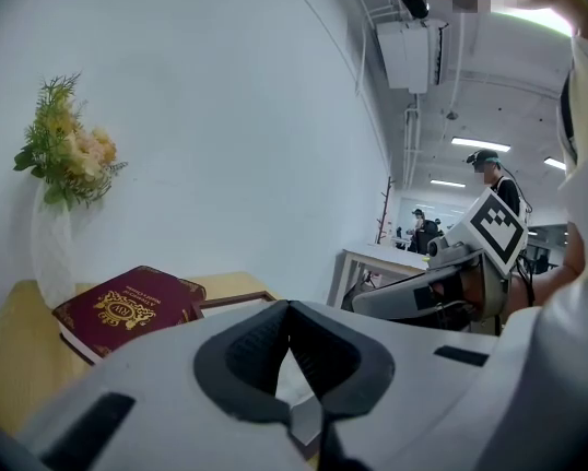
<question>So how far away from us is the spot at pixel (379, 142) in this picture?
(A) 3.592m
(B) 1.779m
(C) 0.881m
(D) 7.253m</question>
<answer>(B)</answer>
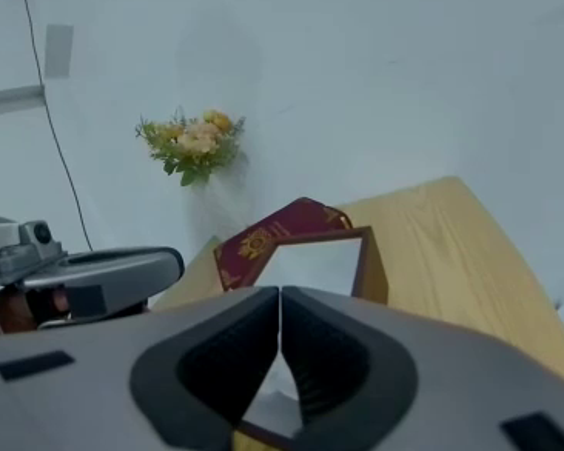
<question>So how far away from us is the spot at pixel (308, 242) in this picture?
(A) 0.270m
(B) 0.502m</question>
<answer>(A)</answer>
